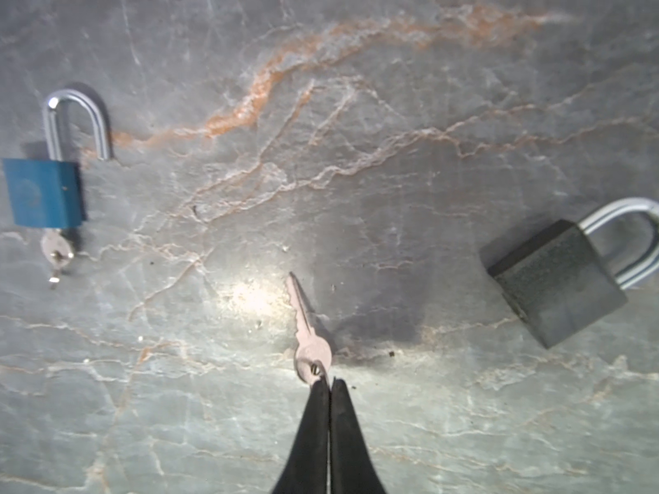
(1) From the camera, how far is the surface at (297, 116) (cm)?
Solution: 9.7 centimeters
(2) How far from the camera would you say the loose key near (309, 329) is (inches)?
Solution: 4.6 inches
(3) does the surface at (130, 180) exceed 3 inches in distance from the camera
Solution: yes
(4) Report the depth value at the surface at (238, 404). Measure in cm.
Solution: 13.0 centimeters
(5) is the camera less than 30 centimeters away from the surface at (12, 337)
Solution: yes
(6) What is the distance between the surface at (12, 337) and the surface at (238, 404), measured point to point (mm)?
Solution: 117 millimeters
